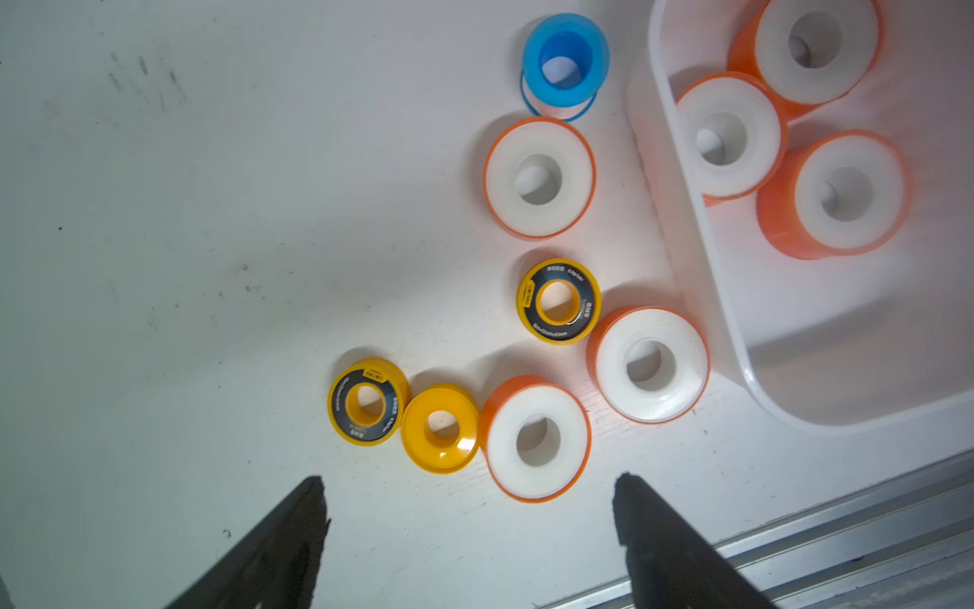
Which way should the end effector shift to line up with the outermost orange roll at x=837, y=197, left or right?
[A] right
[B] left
[A]
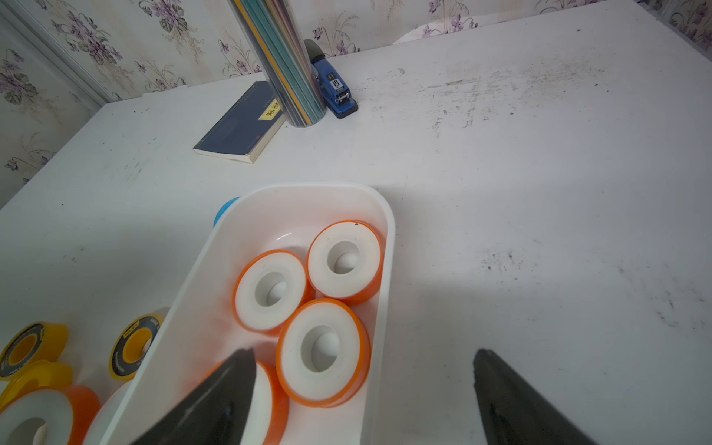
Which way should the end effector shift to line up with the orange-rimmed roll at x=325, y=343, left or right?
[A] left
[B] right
[A]
